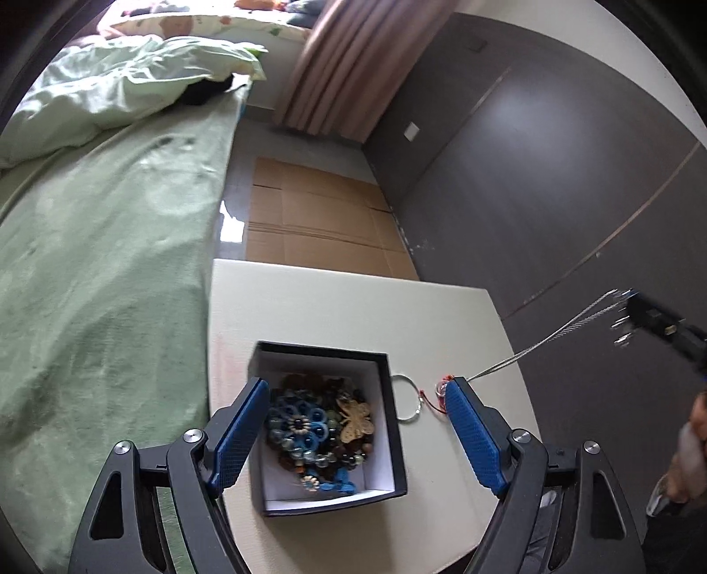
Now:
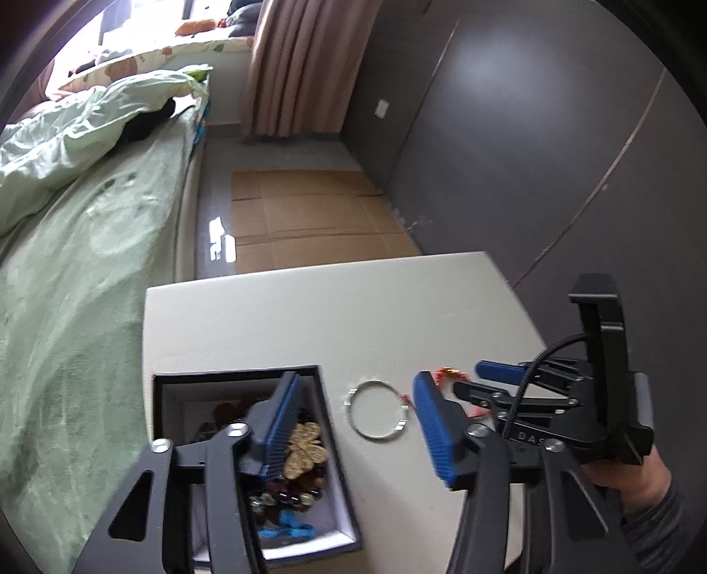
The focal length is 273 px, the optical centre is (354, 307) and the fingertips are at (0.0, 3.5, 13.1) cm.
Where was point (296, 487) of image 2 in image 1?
[348, 449]
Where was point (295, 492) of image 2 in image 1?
[350, 453]
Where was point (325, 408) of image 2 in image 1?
[390, 391]
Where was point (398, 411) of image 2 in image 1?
[416, 402]
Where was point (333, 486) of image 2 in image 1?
[379, 454]
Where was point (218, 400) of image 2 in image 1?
[288, 371]
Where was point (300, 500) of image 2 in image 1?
[354, 460]
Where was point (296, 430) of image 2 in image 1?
[353, 405]
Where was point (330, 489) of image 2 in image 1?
[373, 455]
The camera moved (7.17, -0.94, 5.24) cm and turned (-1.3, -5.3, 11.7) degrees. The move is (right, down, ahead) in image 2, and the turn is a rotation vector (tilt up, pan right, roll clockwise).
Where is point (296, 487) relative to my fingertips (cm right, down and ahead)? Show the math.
Same point in image 1: (348, 449)
Lens distortion: too large to triangulate
Estimated depth ≈ 13.8 cm
Right of the camera ≈ -3.6 cm
Down from the camera ≈ 11.0 cm
From the fingertips = (right, down, depth) - fingertips = (-3.6, 11.0, 13.8) - (0.0, 3.5, 13.1) = (-3.6, 7.5, 0.7) cm
Is that point where the fingertips would close? no
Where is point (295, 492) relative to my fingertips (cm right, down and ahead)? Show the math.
Same point in image 1: (350, 453)
Lens distortion: too large to triangulate
Estimated depth ≈ 13.4 cm
Right of the camera ≈ -3.6 cm
Down from the camera ≈ 11.1 cm
From the fingertips = (right, down, depth) - fingertips = (-3.6, 11.1, 13.4) - (0.0, 3.5, 13.1) = (-3.6, 7.6, 0.3) cm
Is that point where the fingertips would close? no
